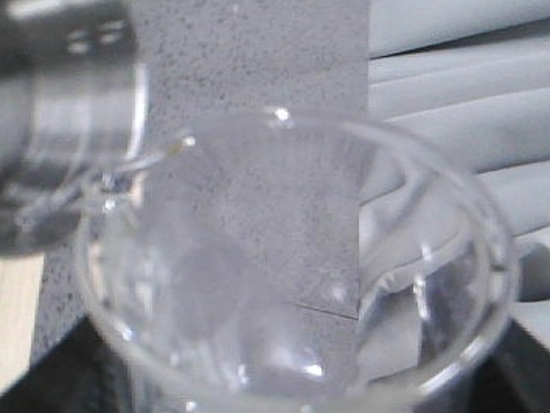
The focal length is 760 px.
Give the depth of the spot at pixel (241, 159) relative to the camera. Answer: about 10.3 centimetres
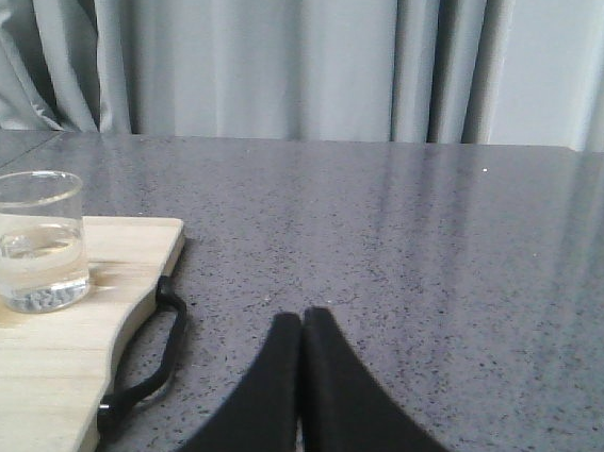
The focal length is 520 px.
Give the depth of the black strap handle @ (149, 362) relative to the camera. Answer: about 26.5 centimetres
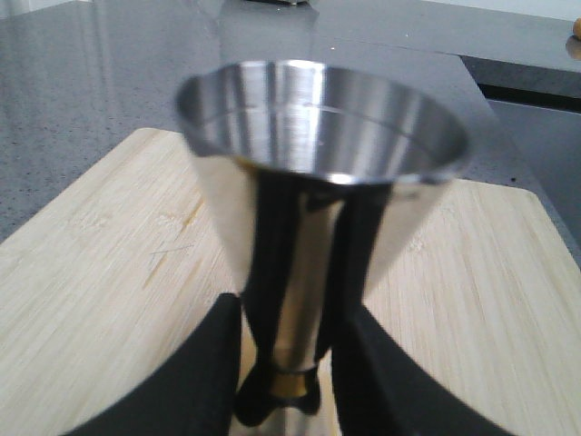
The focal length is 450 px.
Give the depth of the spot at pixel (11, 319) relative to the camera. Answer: about 17.1 centimetres
